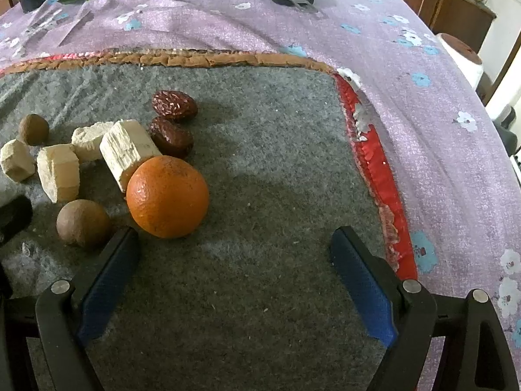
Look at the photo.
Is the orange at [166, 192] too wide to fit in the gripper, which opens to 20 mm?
Yes
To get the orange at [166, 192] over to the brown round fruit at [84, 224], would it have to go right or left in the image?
Left
